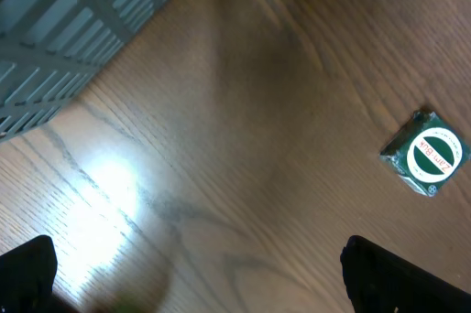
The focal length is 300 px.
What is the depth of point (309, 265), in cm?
33.9
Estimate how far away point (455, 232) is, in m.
0.339
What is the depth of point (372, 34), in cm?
30.4
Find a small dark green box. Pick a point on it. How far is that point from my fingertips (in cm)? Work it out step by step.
Where the fingertips would meet: pixel (193, 254), depth ~ 9.5 cm
Small dark green box: pixel (427, 152), depth ~ 29.8 cm
Ahead = object depth - fingertip depth = 29.8 - 9.5 = 20.3 cm
Right of the fingertips ~ 23.5 cm
Down from the fingertips ~ -3.0 cm
Total distance = sqrt(ahead**2 + right**2 + down**2) = sqrt(20.3**2 + 23.5**2 + (-3.0)**2) = 31.2 cm
